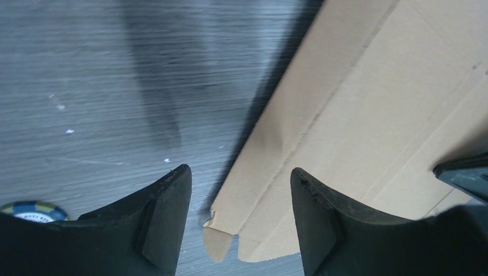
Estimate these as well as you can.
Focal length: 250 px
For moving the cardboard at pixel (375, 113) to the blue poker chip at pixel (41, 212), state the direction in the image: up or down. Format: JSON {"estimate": "down"}
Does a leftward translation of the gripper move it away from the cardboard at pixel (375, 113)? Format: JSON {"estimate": true}
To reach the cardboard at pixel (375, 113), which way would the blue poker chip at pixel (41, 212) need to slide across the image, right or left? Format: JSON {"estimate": "right"}
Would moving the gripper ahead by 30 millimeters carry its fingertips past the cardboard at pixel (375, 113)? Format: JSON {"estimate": false}
